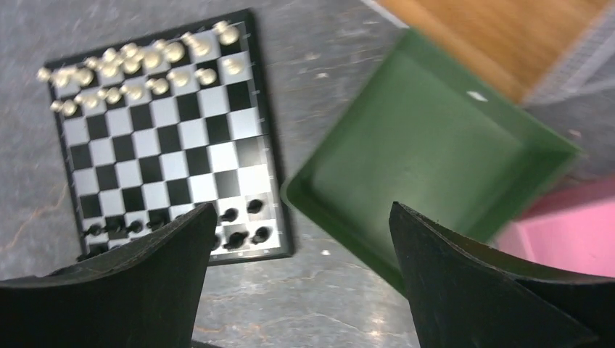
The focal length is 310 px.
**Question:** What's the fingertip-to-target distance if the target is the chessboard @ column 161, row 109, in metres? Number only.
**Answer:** 0.295

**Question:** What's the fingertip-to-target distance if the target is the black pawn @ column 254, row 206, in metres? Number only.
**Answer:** 0.217

